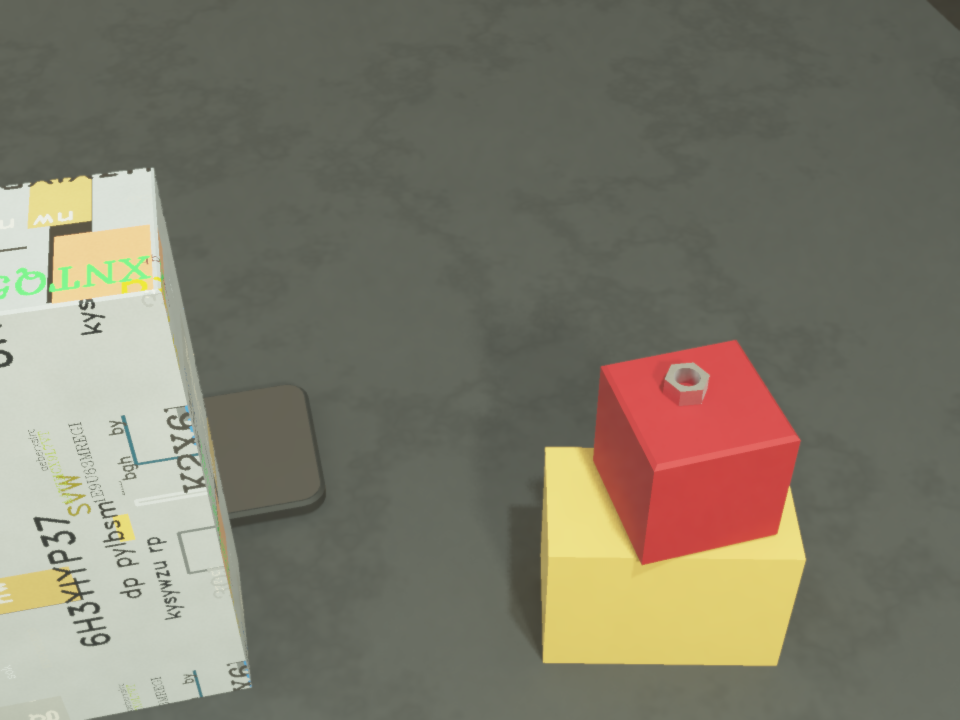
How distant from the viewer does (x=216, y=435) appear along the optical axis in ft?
1.775

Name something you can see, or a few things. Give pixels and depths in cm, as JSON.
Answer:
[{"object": "block", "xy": [659, 597], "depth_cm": 43.8}]

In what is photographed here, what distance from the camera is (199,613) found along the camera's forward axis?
1.389 ft

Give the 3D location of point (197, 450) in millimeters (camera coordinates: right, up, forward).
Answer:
(-84, -27, 373)

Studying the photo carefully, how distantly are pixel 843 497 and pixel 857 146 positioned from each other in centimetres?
27.1

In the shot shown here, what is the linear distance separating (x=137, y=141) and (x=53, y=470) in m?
0.400

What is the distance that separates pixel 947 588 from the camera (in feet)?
1.609

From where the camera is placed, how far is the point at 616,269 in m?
0.637

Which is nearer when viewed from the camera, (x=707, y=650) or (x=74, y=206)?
(x=74, y=206)

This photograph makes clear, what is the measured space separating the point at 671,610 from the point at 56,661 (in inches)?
8.32

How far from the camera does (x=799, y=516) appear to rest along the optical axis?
51.7 cm

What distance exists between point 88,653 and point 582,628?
0.171 metres

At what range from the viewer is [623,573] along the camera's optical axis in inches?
16.90

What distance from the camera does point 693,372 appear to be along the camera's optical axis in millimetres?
410

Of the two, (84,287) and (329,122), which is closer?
(84,287)

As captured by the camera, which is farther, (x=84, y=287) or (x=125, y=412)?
(x=125, y=412)

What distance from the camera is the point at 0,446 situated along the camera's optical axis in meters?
0.355

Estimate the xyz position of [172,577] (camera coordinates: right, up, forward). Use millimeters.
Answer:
(-100, -71, 408)
